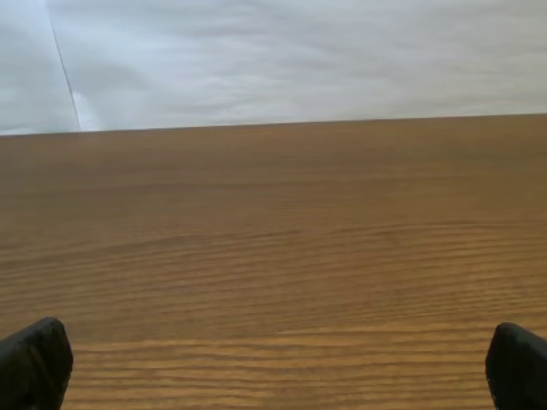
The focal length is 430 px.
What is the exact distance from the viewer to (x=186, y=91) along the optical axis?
0.603m

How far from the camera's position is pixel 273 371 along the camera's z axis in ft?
0.923

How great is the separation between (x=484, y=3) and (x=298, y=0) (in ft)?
0.809

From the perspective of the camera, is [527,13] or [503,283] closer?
[503,283]

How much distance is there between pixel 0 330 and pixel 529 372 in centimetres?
35.1

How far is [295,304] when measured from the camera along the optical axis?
332 millimetres

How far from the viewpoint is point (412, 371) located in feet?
0.916

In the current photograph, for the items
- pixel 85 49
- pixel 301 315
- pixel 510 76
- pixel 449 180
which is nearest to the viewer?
pixel 301 315

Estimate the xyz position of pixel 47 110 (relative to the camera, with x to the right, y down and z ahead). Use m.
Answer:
(-0.319, -0.133, 0.608)

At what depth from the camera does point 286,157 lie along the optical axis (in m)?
0.542

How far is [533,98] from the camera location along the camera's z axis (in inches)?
25.14

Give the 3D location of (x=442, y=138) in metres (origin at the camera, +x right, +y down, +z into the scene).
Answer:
(0.231, -0.091, 0.581)

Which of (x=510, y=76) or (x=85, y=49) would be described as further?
(x=510, y=76)

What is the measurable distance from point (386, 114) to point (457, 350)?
42.2 centimetres

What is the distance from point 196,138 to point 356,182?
9.39 inches

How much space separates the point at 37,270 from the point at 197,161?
22.9 centimetres

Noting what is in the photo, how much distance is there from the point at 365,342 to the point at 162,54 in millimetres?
458

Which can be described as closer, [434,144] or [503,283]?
[503,283]

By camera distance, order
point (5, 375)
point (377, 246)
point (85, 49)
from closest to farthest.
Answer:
point (5, 375)
point (377, 246)
point (85, 49)

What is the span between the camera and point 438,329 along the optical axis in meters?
0.308

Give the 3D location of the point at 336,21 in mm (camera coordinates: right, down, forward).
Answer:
(83, -241, 563)

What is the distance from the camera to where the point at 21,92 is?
0.592 metres

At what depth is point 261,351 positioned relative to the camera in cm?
29.5
